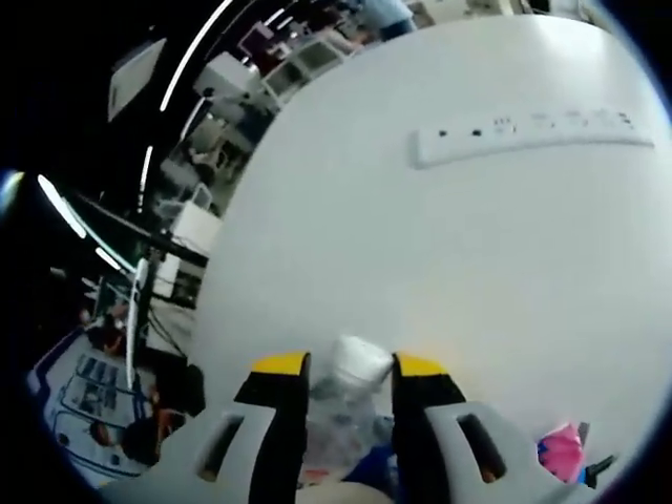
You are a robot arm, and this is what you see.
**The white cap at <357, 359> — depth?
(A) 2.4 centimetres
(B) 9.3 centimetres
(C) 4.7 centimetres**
B

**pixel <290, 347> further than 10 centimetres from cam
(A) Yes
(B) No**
A

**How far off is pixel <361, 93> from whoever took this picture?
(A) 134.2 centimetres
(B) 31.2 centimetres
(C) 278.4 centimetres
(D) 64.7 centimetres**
B

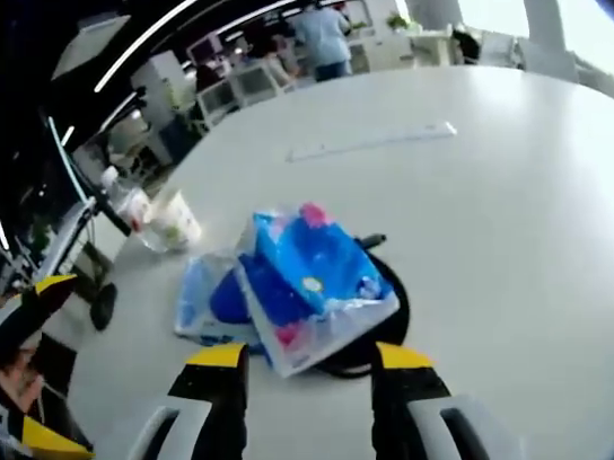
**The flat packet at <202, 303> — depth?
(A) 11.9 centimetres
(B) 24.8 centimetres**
B

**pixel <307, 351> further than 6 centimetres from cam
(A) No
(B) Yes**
B

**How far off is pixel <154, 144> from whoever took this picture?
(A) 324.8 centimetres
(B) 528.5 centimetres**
A

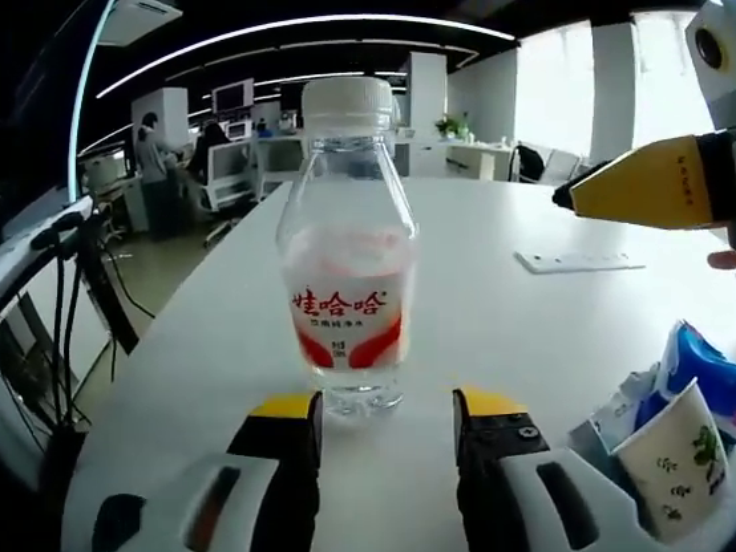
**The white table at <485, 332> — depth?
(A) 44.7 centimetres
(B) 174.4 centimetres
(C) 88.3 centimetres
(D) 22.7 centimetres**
D

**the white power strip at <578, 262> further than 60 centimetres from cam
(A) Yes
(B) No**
B

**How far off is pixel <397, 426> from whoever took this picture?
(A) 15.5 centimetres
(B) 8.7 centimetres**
A

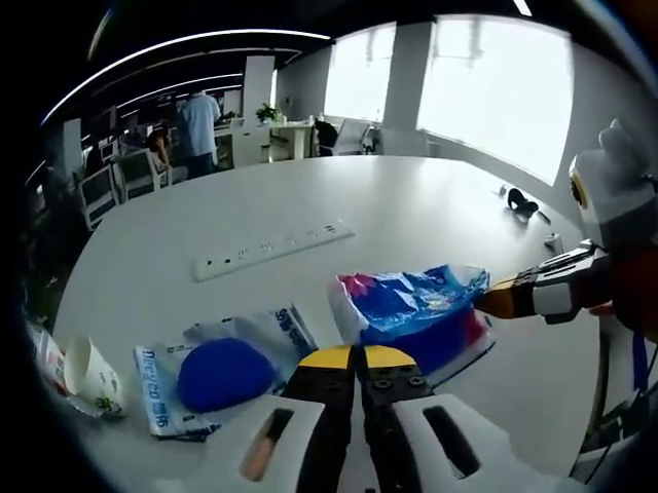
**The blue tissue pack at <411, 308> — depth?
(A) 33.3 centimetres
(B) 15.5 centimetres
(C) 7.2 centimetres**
B

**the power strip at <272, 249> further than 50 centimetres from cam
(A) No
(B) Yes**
A

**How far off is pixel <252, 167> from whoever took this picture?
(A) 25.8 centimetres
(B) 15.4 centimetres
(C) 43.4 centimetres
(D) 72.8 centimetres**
D

